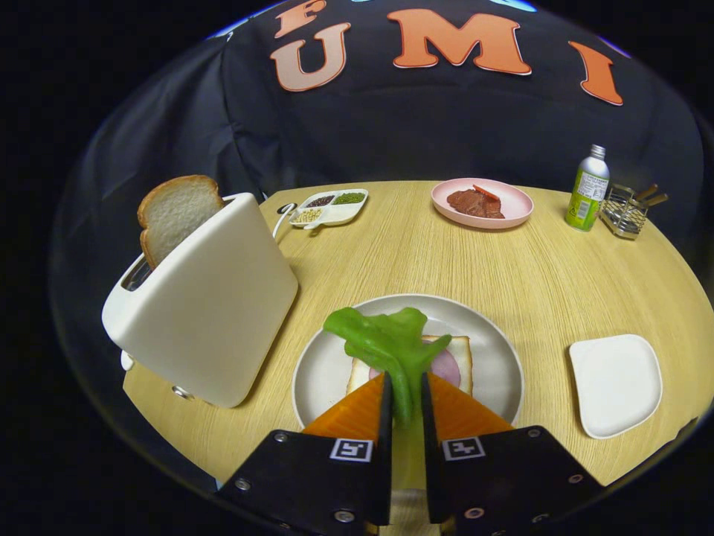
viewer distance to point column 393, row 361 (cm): 14.0
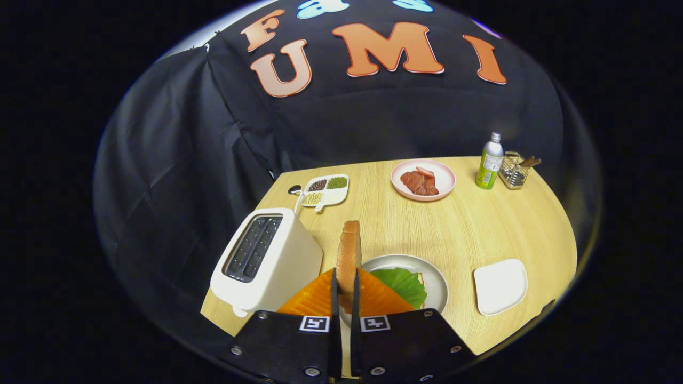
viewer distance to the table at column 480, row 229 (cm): 33.6
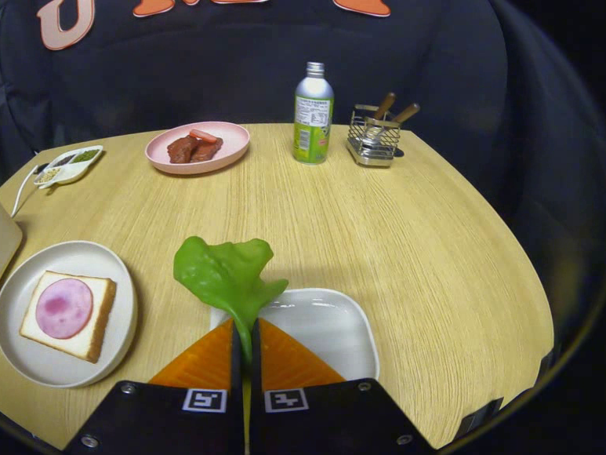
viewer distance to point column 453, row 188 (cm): 44.6
